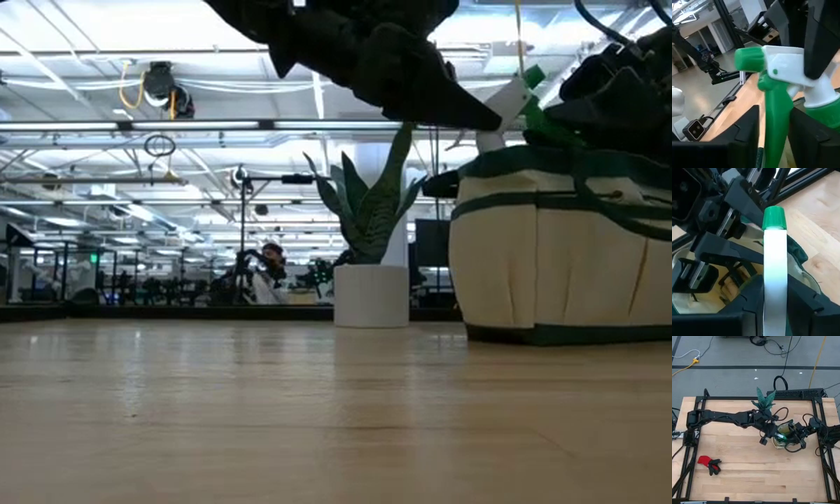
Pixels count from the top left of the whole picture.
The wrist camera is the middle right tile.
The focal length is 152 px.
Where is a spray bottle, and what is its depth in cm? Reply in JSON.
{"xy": [774, 261], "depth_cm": 8.8}
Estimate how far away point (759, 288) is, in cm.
8.1
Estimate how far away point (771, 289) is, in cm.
8.6
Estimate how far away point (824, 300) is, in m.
0.067
